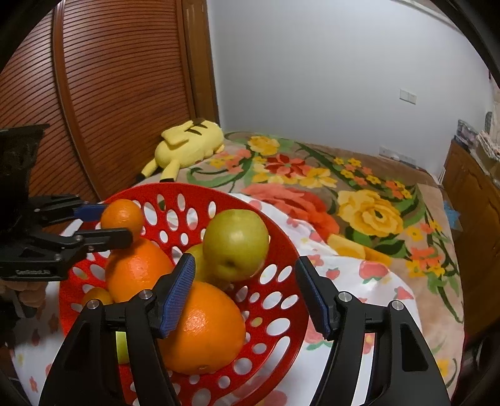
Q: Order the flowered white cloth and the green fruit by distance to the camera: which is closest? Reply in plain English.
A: The green fruit sits closer.
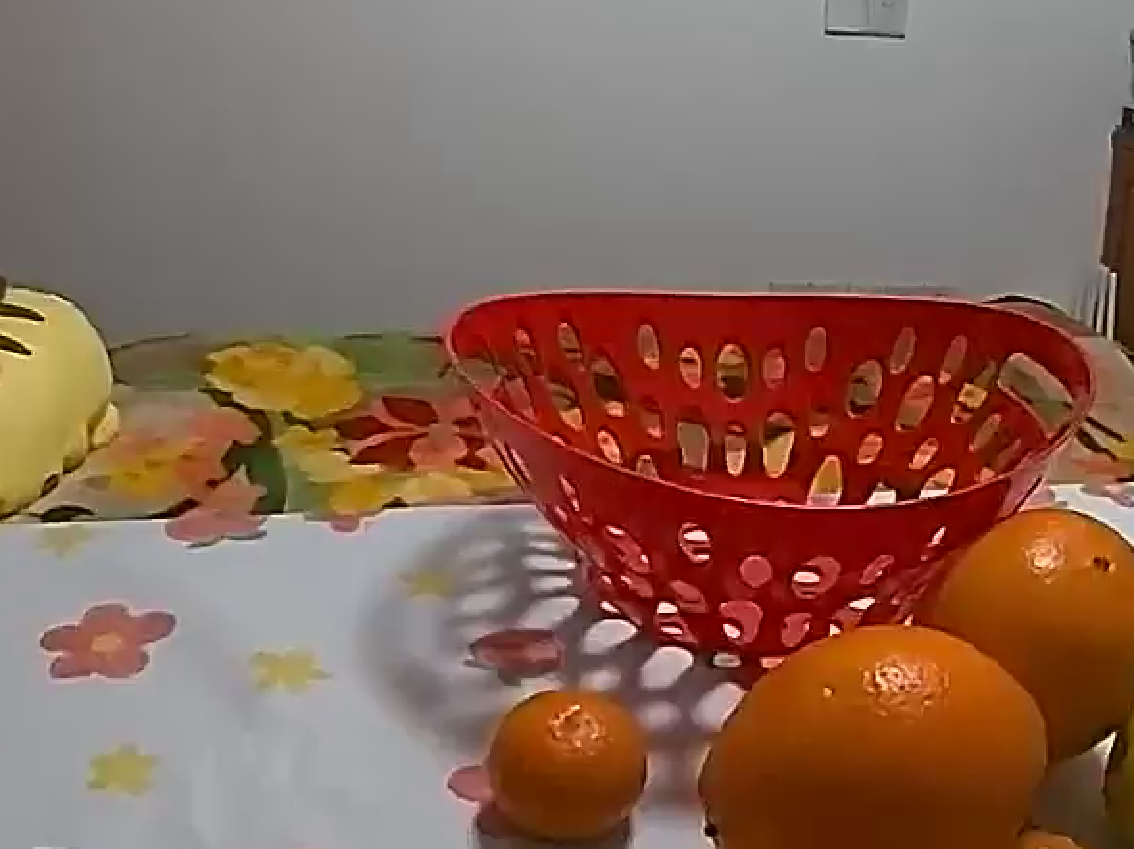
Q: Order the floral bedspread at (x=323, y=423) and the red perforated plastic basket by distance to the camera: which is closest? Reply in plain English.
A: The red perforated plastic basket sits closer.
